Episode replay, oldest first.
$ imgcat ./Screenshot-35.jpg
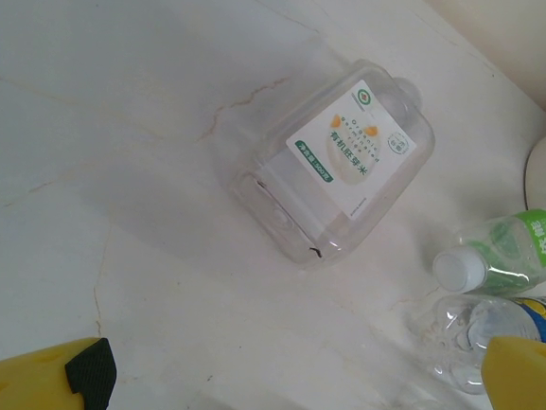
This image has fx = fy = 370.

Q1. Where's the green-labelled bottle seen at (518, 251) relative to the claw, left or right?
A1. Right.

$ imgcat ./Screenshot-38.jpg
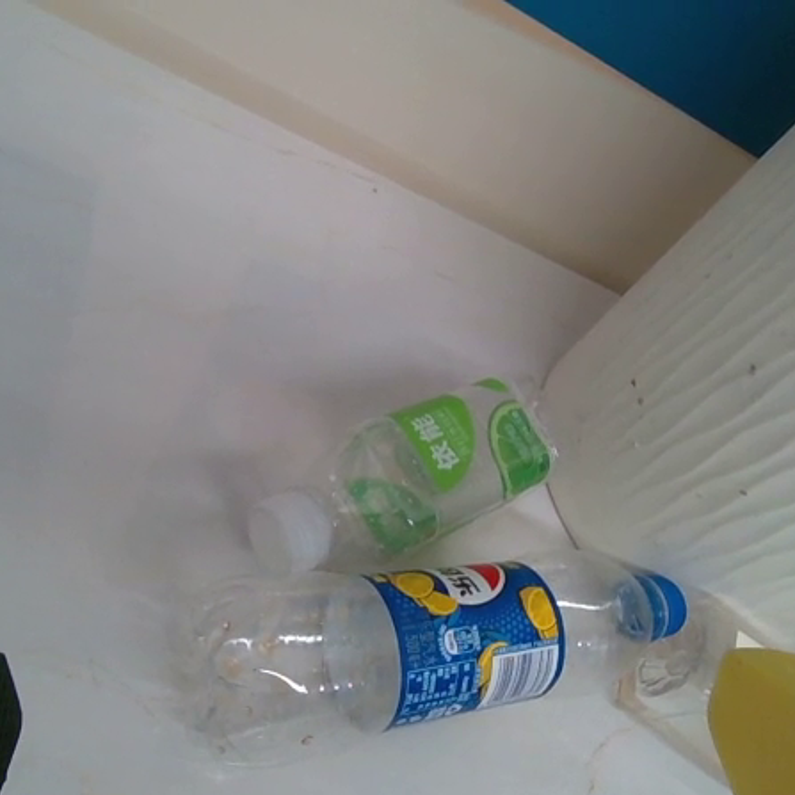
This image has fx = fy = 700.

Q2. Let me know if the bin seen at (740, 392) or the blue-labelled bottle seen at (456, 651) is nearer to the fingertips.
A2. The blue-labelled bottle.

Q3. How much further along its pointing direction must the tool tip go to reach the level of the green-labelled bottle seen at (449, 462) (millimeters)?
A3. 188 mm.

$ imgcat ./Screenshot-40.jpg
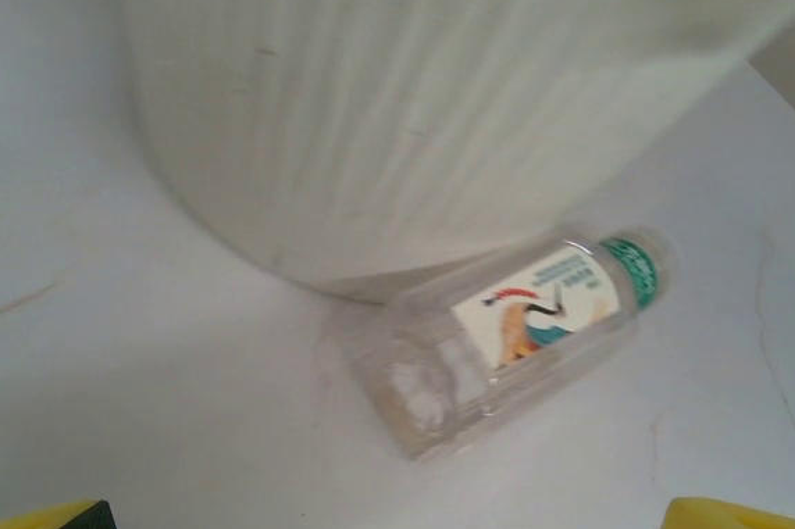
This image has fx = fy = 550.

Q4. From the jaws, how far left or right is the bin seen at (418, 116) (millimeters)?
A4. Right 9 mm.

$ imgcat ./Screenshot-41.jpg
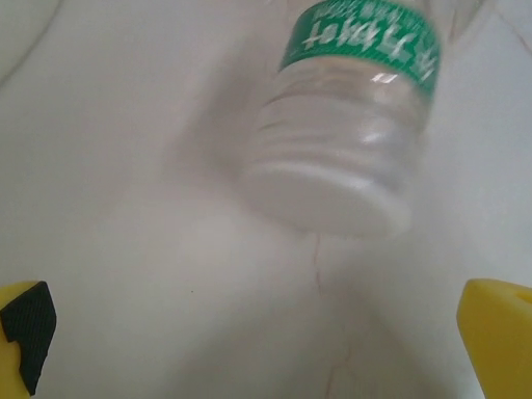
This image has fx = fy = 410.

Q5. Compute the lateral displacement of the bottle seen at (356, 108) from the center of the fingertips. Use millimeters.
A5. Right 21 mm.

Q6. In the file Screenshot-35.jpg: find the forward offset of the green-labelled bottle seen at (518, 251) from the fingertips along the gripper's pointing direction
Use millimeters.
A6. 163 mm.

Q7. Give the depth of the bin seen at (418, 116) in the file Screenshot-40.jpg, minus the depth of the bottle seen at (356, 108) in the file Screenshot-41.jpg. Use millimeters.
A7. 60 mm.

